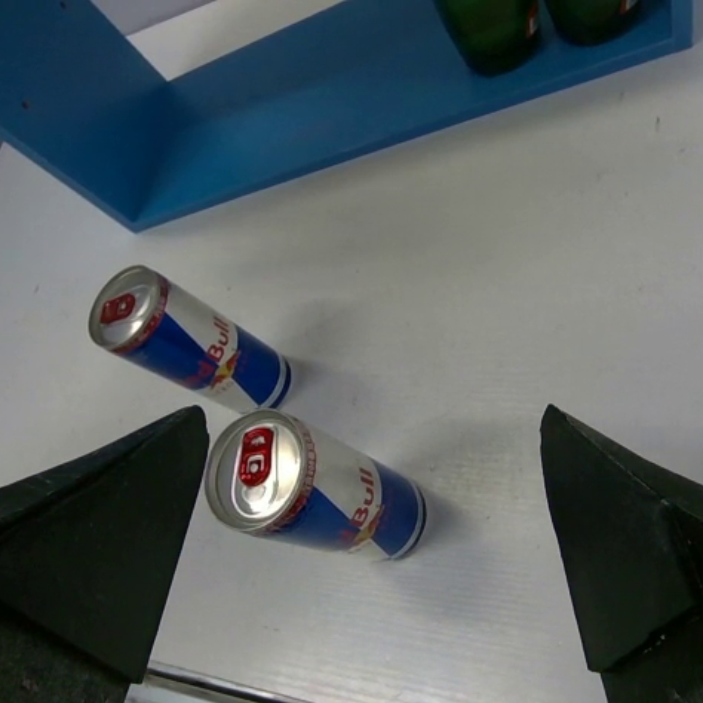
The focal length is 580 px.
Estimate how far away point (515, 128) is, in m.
0.43
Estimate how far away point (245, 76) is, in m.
0.59
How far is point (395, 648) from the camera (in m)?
0.32
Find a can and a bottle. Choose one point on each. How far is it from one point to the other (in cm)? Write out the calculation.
Can: pixel (147, 319), depth ≈ 31.3 cm
Bottle: pixel (493, 33), depth ≈ 40.9 cm
Offset across the image ≈ 29.1 cm
Depth offset = 40.9 - 31.3 = 9.6 cm
Distance = √(offset across the image² + depth offset²) = √(29.1² + 9.6²) = 30.6 cm
